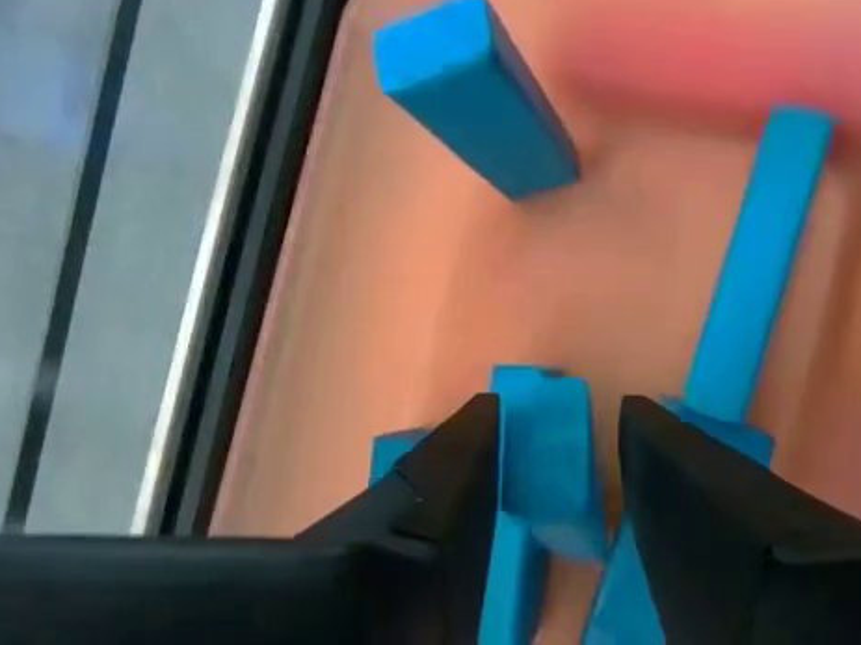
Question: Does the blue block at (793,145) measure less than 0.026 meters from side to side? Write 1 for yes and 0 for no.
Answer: 1

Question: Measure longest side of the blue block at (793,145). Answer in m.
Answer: 0.072 meters

